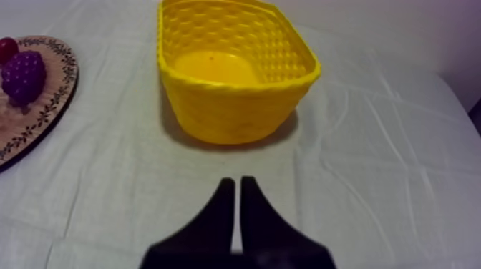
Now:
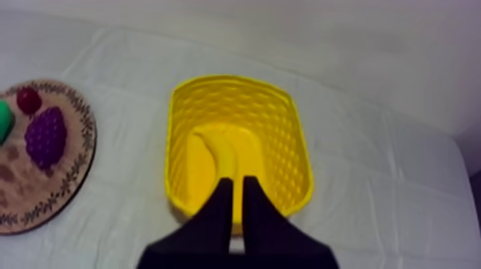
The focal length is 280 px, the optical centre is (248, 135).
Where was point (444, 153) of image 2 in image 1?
[433, 83]
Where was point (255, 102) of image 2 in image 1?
[242, 22]
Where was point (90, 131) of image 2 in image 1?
[72, 66]
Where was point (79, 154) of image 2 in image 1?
[60, 87]
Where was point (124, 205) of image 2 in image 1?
[110, 128]
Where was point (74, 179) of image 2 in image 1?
[54, 108]
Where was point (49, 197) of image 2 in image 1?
[24, 131]
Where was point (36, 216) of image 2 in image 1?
[8, 152]
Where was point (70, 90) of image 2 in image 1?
[51, 39]
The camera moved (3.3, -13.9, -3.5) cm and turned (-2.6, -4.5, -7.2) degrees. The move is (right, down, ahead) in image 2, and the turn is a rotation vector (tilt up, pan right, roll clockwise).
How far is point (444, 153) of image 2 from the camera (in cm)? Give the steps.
Same point in image 1: (433, 83)
Lens distortion: too large to triangulate
Depth by eye ~ 57.2 cm
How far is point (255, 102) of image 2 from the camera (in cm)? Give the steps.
Same point in image 1: (242, 22)
Lens distortion: too large to triangulate
Depth by eye ~ 43.0 cm
